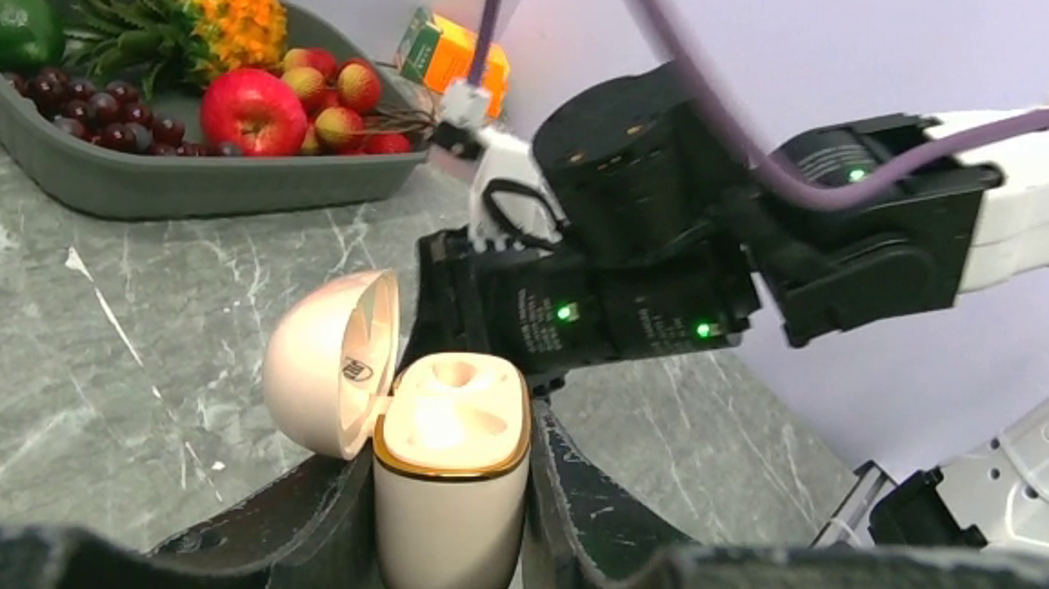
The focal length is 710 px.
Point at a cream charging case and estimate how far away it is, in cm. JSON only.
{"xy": [449, 431], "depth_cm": 10.6}
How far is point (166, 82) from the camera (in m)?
0.573
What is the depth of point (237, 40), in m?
0.578
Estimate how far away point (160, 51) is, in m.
0.546
